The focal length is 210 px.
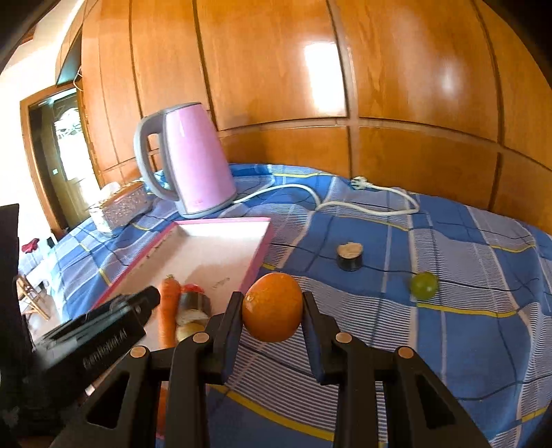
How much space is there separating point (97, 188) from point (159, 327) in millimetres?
3094

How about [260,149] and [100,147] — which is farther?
[100,147]

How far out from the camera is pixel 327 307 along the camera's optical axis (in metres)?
0.208

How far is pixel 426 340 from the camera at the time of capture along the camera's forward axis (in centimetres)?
14.9

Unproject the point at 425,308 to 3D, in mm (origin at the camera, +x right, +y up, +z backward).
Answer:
(170, -75, -180)

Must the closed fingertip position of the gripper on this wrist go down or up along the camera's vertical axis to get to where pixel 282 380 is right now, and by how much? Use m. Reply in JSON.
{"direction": "down", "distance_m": 0.080}

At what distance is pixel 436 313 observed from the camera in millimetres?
169

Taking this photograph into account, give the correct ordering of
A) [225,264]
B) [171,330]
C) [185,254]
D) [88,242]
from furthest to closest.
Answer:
[88,242], [185,254], [225,264], [171,330]

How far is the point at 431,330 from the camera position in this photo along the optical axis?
0.156 meters

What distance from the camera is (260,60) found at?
38.6cm

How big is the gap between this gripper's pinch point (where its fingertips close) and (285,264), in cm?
14.7

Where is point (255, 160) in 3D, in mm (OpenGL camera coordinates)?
(-45, 223, -565)

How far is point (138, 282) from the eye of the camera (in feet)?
0.880

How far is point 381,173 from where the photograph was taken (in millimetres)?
430

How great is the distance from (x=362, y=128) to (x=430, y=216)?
0.240 metres

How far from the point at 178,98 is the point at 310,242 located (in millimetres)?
639

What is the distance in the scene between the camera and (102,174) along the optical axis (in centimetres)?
106.9

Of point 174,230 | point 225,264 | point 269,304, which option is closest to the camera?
point 269,304

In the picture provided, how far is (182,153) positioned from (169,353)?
387 mm

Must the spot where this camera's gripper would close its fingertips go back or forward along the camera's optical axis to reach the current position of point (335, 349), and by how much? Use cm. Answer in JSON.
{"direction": "back", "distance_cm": 5.5}

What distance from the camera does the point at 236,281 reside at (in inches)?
10.00

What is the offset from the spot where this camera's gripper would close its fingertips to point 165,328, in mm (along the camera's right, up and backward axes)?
(-104, -49, -47)

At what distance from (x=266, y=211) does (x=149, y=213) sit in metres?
0.369

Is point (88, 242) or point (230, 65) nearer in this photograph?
point (230, 65)

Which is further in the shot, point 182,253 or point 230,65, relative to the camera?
point 230,65

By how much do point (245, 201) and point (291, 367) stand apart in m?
0.368

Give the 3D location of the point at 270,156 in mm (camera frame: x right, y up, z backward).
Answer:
(-1, 223, -537)
